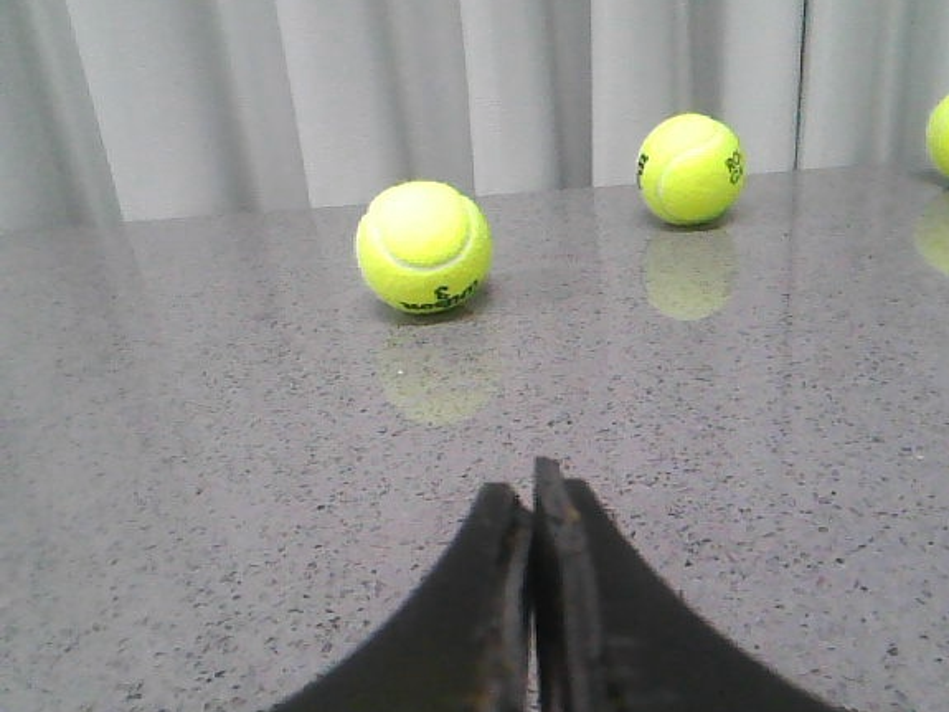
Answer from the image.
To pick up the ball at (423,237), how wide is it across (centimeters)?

6.7 centimeters or so.

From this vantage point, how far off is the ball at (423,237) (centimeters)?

Looks like 38.8 centimeters.

